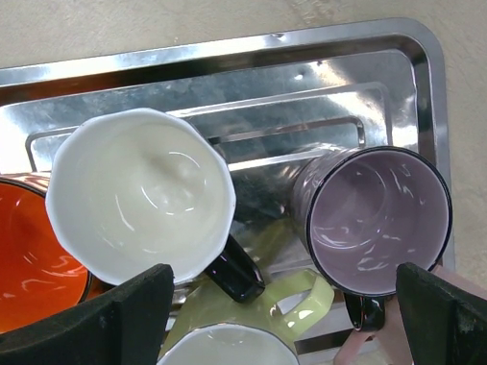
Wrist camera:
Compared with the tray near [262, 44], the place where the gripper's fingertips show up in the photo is lower.
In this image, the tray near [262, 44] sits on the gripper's left.
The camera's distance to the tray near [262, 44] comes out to 26.2 cm.
